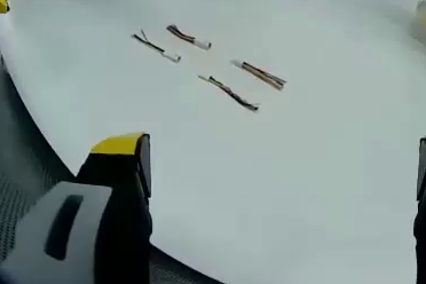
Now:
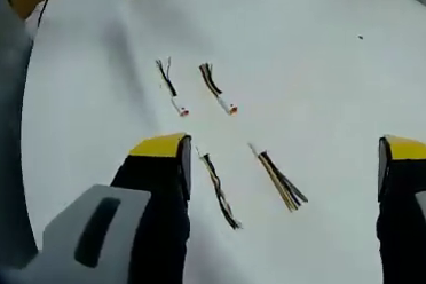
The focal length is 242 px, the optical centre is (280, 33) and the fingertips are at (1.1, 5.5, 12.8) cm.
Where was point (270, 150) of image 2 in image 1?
[246, 59]
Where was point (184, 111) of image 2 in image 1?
[178, 57]
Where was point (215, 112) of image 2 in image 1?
[198, 52]
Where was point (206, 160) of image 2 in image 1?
[212, 80]
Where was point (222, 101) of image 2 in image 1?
[199, 43]
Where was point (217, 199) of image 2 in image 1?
[231, 98]
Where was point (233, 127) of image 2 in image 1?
[215, 55]
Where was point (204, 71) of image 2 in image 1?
[172, 30]
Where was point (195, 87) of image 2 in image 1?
[173, 42]
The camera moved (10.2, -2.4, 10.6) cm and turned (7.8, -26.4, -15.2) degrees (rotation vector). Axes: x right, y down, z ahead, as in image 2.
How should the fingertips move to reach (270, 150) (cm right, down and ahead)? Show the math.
Match in image 1: (246, 59)
Lens distortion: large, but it mostly cancels out here
Without the rotation = (246, 59) rotated by (-7.8, 26.4, 15.2) degrees = (349, 100)
Parallax in x = 349 - 270 = 79 px
Pixels from centre = 349 - 280 = 69 px
Depth = (focal length * move right - pixels from centre * move ahead) / parallax = (242 * 10.2 - 69 * 10.6) / 79 = (2468.4 - 731.4) / 79 = 1737 / 79 = 22.0 cm
Right of the camera ~ -1.0 cm
Down from the camera ~ 11.7 cm
Offset = (right, down, depth) - fingertips = (-1.0, 11.7, 22.0) - (1.1, 5.5, 12.8) = (-2.1, 6.2, 9.2) cm
Would the fingertips close on that exact spot? no
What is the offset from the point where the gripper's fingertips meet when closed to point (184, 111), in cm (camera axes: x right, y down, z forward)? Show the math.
Match in image 1: (178, 57)
Lens distortion: large, but it mostly cancels out here
Without the rotation = (178, 57) rotated by (-7.8, 26.4, 15.2) degrees = (287, 76)
Parallax in x = 287 - 184 = 103 px
Pixels from centre = 287 - 280 = 7 px
Depth = (focal length * move right - pixels from centre * move ahead) / parallax = (242 * 10.2 - 7 * 10.6) / 103 = (2468.4 - 74.2) / 103 = 2394.2 / 103 = 23.2 cm
Right of the camera ~ -10.1 cm
Down from the camera ~ 8.4 cm
Offset = (right, down, depth) - fingertips = (-10.1, 8.4, 23.2) - (1.1, 5.5, 12.8) = (-11.2, 2.9, 10.4) cm
Would the fingertips close on that exact spot? no
